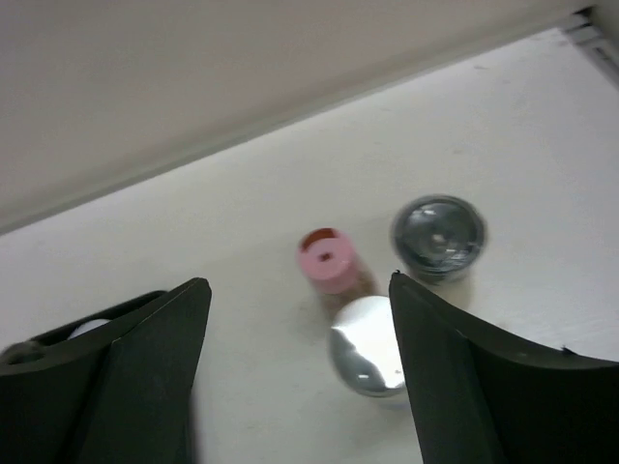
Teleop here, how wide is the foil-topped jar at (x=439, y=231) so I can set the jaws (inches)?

2.3 in

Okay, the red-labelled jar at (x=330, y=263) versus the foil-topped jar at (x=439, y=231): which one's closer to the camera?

The foil-topped jar

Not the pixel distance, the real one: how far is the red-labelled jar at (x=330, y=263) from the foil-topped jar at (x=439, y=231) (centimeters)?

8.7 cm

